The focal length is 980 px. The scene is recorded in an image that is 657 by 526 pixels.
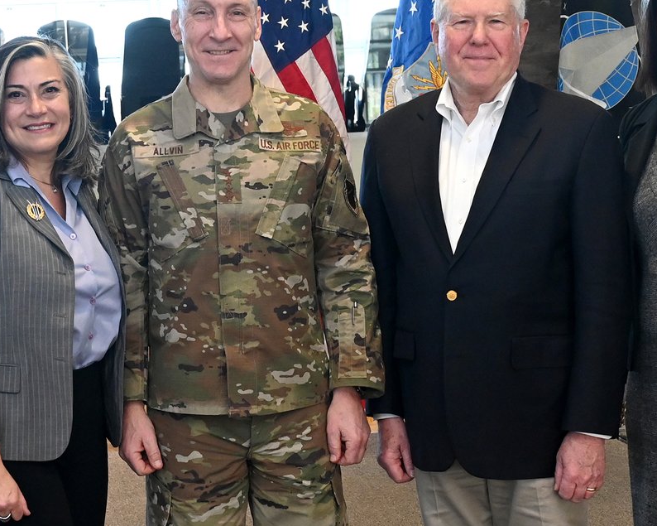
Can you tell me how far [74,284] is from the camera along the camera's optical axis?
1806 mm

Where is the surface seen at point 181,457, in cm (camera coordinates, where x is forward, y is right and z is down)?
(192, -29, 38)

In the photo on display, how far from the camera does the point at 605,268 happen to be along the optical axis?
1778 millimetres

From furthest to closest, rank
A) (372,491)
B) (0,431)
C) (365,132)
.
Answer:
(365,132)
(372,491)
(0,431)

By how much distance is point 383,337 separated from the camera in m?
2.00

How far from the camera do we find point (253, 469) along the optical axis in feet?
6.46

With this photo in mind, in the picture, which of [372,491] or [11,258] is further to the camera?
[372,491]

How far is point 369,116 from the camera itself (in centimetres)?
664

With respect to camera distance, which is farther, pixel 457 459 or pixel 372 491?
pixel 372 491

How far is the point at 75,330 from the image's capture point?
6.00 ft

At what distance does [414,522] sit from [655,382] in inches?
53.1

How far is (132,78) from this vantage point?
6304 millimetres

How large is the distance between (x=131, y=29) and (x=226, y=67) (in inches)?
185

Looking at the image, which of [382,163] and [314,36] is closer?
[382,163]

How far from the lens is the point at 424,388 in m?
1.91

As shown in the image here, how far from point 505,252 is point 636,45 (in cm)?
225

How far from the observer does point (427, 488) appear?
1967 mm

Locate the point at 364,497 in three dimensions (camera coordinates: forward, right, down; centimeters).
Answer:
(334, 12, 80)

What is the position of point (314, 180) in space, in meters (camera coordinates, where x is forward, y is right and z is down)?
(1.96, -0.03, -0.16)

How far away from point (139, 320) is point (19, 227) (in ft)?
0.99

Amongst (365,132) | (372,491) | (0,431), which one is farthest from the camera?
(365,132)

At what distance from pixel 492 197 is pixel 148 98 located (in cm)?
480

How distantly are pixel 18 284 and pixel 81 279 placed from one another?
0.12 metres
